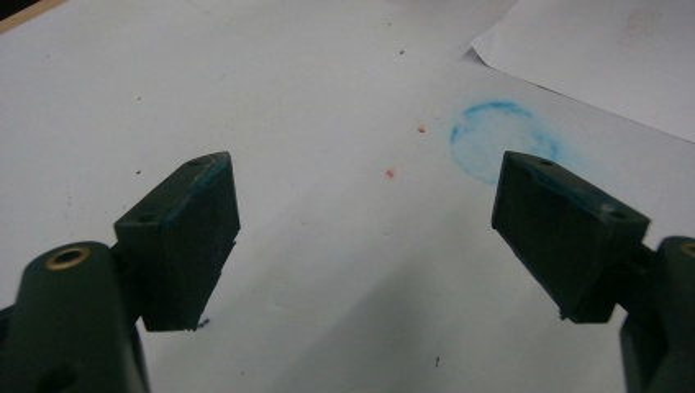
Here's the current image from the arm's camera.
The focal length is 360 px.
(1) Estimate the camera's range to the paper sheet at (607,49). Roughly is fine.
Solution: 18 cm.
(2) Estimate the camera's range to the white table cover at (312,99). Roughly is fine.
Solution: 20 cm.
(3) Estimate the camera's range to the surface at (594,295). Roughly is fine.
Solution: 7 cm.
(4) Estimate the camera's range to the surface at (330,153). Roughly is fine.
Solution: 17 cm.
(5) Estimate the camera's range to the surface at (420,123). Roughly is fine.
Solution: 18 cm.
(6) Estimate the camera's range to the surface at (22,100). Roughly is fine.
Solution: 25 cm.
